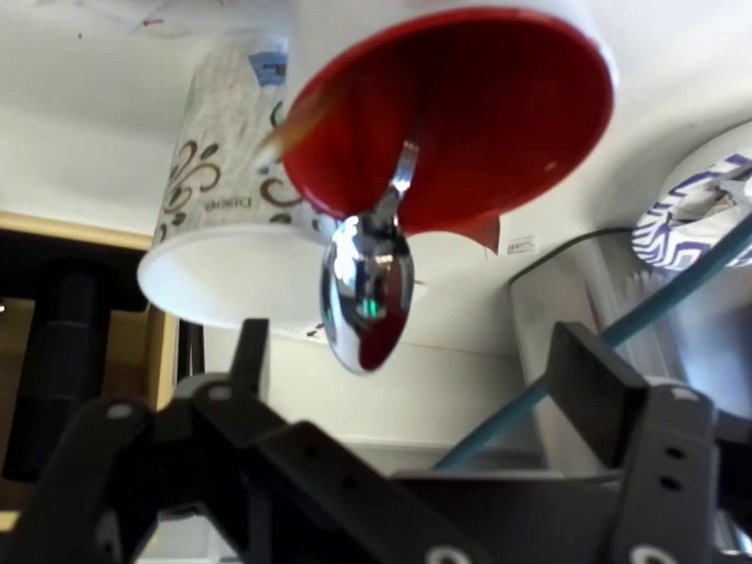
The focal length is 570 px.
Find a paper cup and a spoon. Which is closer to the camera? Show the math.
Paper cup: pixel (229, 271), depth ≈ 21.5 cm
Spoon: pixel (368, 269), depth ≈ 17.8 cm
Comparison: 17.8 < 21.5
Closer: spoon
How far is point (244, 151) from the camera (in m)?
0.210
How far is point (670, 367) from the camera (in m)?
0.384
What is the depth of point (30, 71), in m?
0.267
